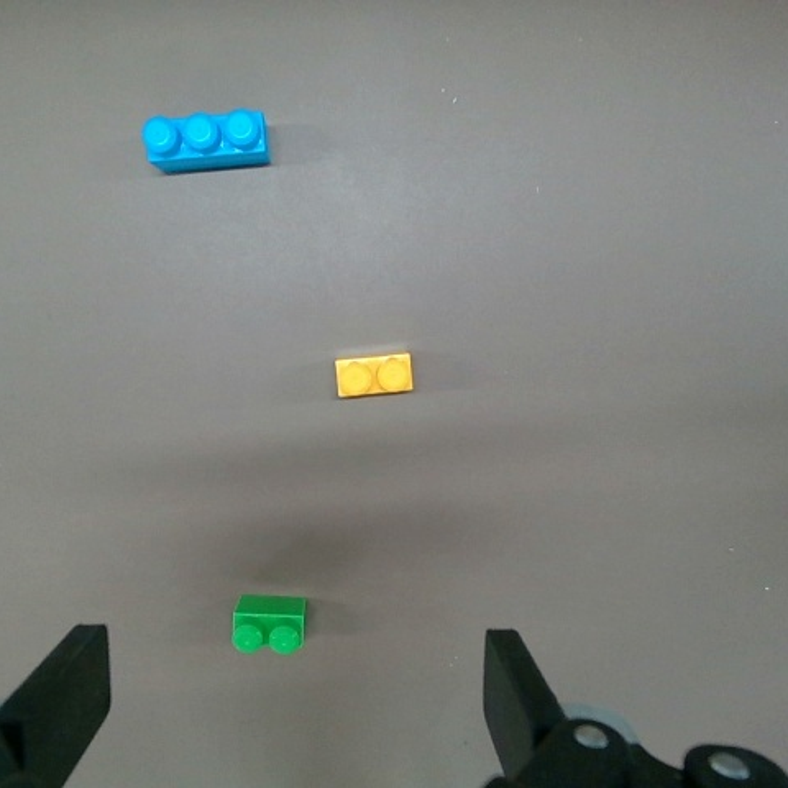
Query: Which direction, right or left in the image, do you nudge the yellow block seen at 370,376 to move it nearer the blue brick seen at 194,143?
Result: left
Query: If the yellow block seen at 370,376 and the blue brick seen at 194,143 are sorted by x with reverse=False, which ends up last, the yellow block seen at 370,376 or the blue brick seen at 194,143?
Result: the yellow block
